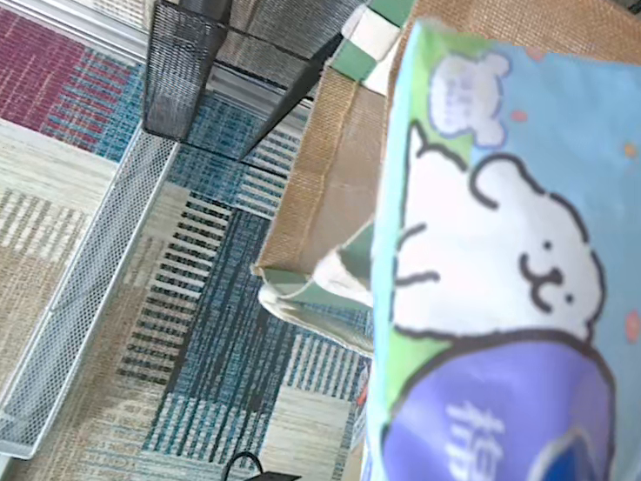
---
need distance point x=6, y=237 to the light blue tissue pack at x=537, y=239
0.903 meters
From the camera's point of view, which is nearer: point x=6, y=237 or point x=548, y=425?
point x=548, y=425
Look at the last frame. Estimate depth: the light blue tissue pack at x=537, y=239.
0.070 meters
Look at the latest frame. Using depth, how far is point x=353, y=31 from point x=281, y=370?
0.581 meters
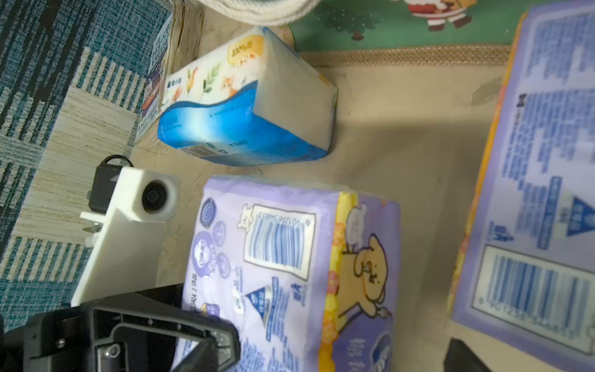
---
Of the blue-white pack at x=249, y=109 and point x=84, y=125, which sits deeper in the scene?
point x=84, y=125
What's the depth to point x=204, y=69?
0.247 meters
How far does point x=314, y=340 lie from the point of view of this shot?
0.114 meters
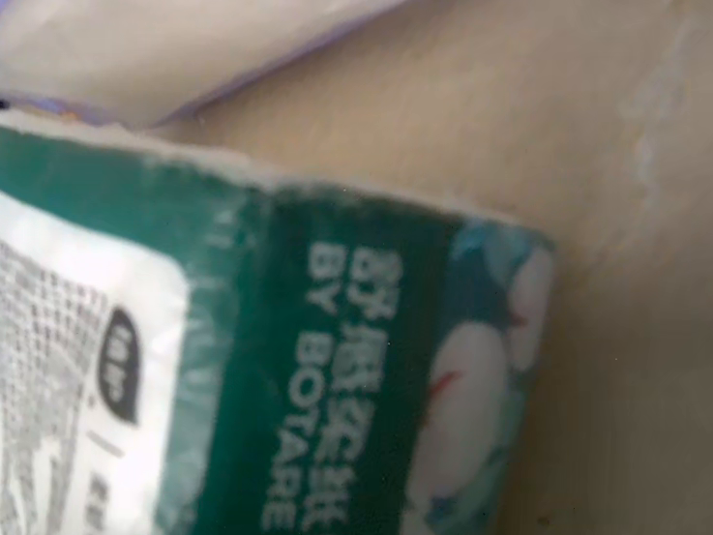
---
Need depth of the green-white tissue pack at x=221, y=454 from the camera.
0.054 meters
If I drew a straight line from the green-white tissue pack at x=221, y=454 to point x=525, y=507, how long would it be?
0.059 meters
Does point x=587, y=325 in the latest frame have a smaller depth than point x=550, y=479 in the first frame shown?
nope
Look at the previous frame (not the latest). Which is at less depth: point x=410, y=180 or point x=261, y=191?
point x=261, y=191
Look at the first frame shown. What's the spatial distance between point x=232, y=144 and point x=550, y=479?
0.930 meters
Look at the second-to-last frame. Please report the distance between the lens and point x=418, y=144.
0.208 meters
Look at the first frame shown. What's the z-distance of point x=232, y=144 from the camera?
0.970 meters
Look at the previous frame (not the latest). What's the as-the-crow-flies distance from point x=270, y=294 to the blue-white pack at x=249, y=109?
0.113 meters
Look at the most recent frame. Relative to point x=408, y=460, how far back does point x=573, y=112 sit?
0.037 meters
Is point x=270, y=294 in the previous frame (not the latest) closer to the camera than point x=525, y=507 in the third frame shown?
nope
